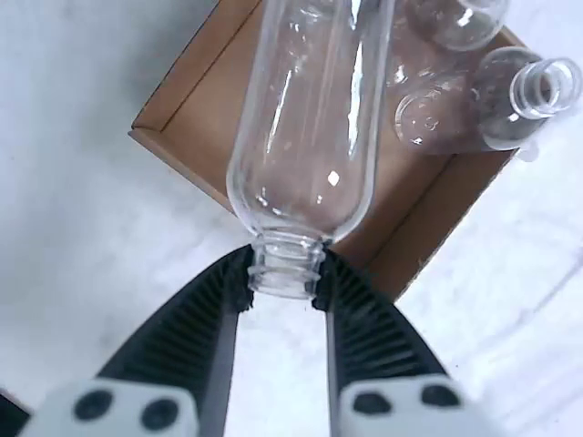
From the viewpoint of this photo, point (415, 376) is 8.5 cm away.
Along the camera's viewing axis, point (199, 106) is 25.3 cm out.
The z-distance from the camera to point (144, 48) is 24.5 cm.
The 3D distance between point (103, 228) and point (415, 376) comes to 22.5 cm.
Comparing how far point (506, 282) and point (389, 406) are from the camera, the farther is point (506, 282).
